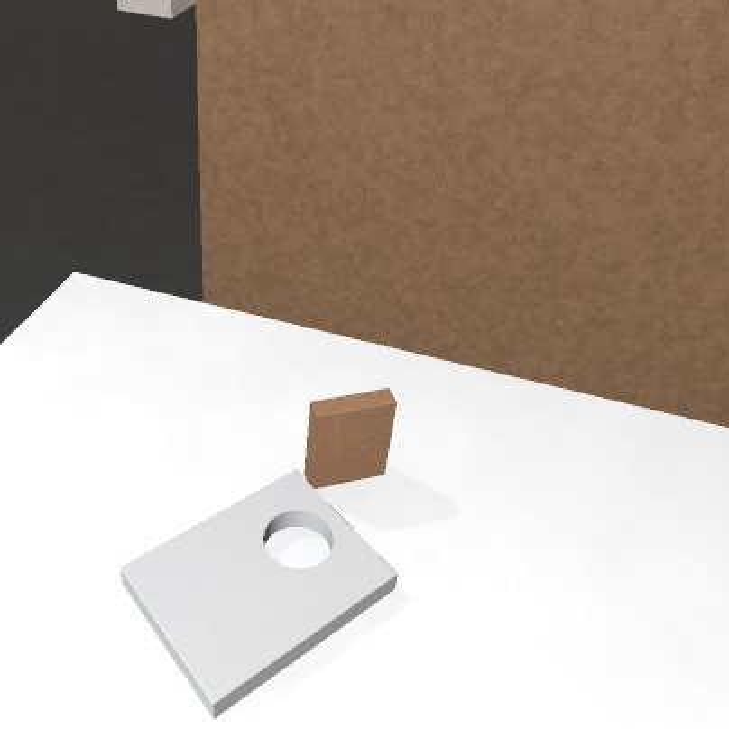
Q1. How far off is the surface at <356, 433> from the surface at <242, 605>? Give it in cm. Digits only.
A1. 11.7

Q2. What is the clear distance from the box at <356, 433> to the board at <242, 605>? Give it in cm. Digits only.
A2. 0.5

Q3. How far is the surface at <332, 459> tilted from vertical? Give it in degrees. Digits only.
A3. 0

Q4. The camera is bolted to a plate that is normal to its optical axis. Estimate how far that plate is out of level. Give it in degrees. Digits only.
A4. 50

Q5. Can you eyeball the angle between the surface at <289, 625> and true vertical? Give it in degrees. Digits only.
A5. 90

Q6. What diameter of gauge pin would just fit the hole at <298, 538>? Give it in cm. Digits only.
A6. 3.8

